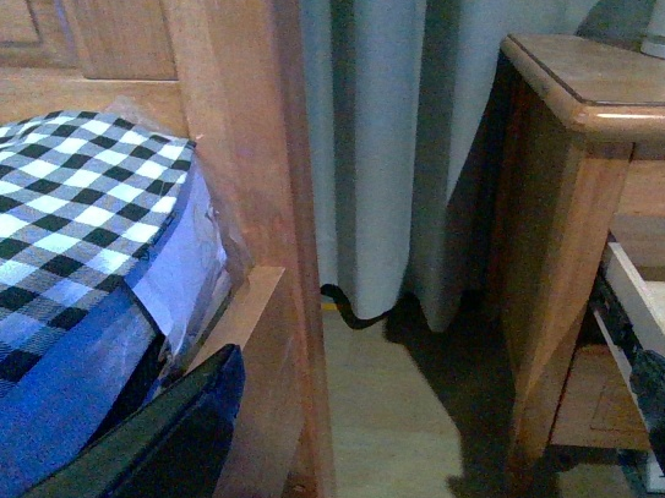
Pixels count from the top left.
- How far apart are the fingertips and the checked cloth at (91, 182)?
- About 21.9 cm straight-line.
